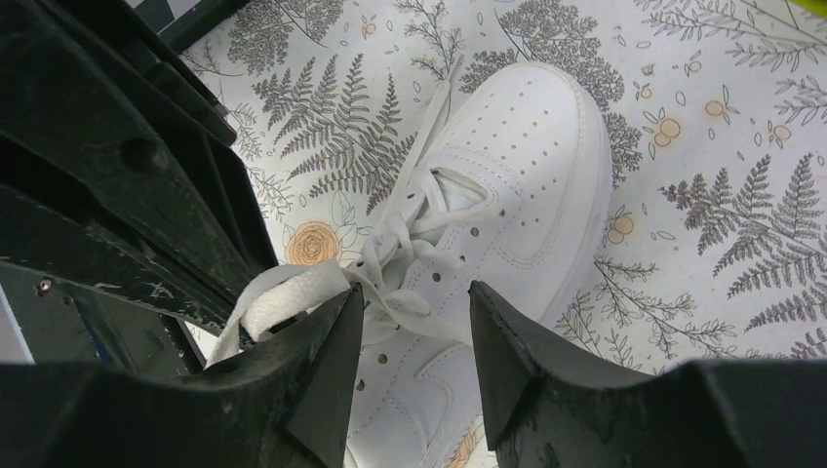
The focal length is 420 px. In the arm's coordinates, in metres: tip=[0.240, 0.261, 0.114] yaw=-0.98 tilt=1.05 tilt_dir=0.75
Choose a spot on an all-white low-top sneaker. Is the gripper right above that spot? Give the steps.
All-white low-top sneaker: pixel (494, 212)
Where the gripper would land: (431, 291)
Gap right in the picture ≈ 0.025 m
Gap up in the picture ≈ 0.034 m
Picture right, in the arm's axes = (cos(yaw), sin(yaw)) = (cos(-0.98), sin(-0.98)) = (0.557, -0.830)
Picture up, in the arm's axes = (-sin(yaw), cos(yaw)) = (0.830, 0.557)
Move = gap right × picture right + gap up × picture up = 0.025 × (0.557, -0.830) + 0.034 × (0.830, 0.557) = (0.042, -0.002) m
New position = tip + move = (0.240, 0.261) + (0.042, -0.002) = (0.282, 0.259) m
Distance to move = √(0.042² + (-0.002)²) = 0.042 m
Lined up (within 0.02 m)? 0.042 ≥ 0.02, so no
